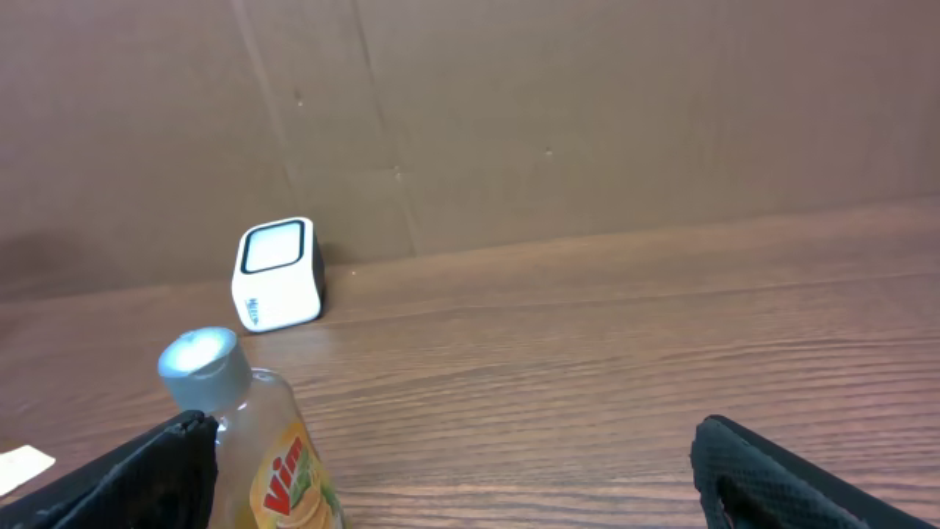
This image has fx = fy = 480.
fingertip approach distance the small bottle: 3.0 inches
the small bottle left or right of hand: left
